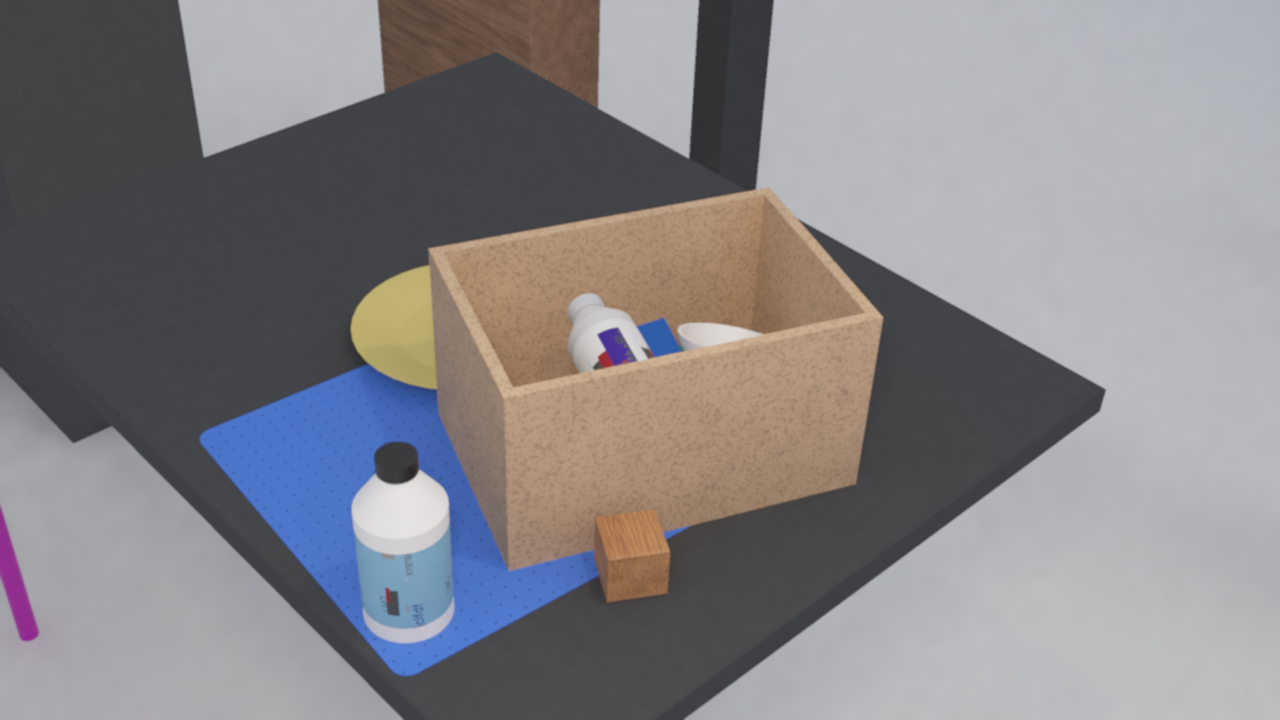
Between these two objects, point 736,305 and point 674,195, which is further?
point 674,195

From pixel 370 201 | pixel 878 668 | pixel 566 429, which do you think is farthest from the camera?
pixel 878 668

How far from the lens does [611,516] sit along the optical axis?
1.139m

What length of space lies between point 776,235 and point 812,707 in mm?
1076

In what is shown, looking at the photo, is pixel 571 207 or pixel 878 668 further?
pixel 878 668

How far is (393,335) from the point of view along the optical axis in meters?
1.378

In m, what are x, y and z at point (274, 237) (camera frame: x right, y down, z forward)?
(-0.366, -0.123, 1.511)

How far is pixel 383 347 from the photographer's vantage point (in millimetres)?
1355

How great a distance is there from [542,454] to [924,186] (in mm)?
2378

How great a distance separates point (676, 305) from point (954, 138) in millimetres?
2341

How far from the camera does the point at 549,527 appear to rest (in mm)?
1143

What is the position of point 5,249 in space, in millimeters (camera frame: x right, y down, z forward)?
(-621, -108, 1478)

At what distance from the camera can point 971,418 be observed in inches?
52.05

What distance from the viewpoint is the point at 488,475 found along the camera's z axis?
3.786ft

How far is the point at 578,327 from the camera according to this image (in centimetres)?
118.0

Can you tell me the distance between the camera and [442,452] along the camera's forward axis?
126.1 centimetres

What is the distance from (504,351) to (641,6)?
2899 millimetres
